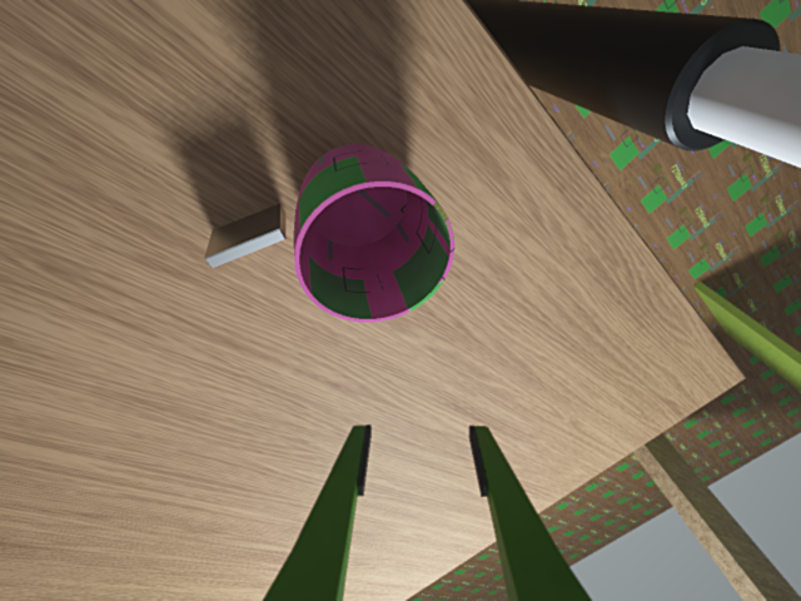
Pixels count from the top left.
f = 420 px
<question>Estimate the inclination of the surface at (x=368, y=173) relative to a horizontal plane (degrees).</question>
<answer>89 degrees</answer>
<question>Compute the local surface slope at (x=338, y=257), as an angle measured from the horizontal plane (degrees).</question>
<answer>82 degrees</answer>
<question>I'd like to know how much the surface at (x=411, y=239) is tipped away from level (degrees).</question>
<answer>84 degrees</answer>
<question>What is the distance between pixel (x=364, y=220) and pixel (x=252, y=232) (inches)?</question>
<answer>3.4 in</answer>
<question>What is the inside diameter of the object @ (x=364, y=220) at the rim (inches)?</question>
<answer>3.6 in</answer>
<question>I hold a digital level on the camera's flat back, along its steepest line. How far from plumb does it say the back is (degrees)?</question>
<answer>51 degrees</answer>
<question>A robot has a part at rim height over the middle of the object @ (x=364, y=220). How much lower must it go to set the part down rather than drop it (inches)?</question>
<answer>3.4 in</answer>
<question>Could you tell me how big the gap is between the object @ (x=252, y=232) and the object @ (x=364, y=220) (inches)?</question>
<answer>0.3 in</answer>
